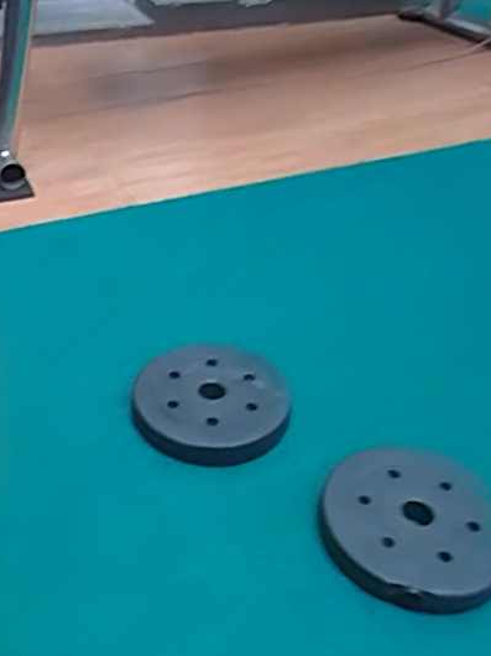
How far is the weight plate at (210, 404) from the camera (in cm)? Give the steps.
Edge pixels: (130, 404), (290, 404)
True size: about 18.1 cm
Apparent size = 290 - 130 = 160 px
Focal length: about 740 px
Distance from the camera = focal length * true size / apparent size = 740 * 18.1 / 160 = 83.7 cm
